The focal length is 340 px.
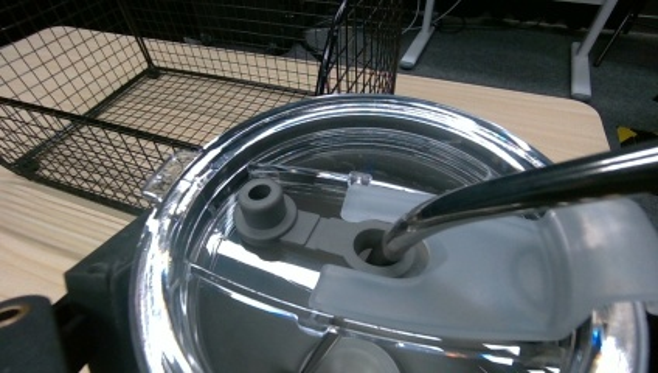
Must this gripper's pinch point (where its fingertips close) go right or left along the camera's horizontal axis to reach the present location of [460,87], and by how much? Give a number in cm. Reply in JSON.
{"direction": "right", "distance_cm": 14.2}

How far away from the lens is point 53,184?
30.3 centimetres

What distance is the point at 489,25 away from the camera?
6.198 feet

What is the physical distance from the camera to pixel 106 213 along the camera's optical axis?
0.28 metres

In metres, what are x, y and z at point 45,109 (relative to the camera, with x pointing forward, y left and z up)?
(0.212, 0.179, 0.048)

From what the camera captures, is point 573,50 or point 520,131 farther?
point 573,50

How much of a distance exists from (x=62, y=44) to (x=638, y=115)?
1.76 metres

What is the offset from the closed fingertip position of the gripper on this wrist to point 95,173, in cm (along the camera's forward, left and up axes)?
(20.0, 22.6, 1.9)

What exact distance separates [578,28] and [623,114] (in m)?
0.79

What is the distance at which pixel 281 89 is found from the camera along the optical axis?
0.40 metres

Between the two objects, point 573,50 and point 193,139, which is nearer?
point 193,139

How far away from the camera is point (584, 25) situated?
5.833 ft

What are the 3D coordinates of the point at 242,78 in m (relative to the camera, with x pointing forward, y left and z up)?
(0.418, 0.106, 0.134)

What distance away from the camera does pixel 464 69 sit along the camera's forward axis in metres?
1.60

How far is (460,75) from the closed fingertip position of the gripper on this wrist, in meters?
1.66

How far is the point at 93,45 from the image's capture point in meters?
0.50

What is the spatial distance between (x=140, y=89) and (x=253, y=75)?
0.14 m

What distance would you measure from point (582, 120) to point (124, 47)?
58.9cm

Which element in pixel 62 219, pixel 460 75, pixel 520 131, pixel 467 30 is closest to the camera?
pixel 62 219

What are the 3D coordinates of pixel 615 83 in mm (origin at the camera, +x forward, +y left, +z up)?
(1430, -1225, 439)

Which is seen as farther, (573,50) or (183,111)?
(573,50)

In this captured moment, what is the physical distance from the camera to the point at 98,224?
274 millimetres

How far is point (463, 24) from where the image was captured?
75.16 inches

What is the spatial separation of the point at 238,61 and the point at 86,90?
0.19m

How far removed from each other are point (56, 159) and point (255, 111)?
0.20 m

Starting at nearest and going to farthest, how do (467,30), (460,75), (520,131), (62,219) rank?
(62,219)
(520,131)
(460,75)
(467,30)

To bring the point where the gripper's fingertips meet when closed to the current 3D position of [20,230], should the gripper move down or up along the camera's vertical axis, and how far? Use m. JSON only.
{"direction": "down", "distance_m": 0.030}
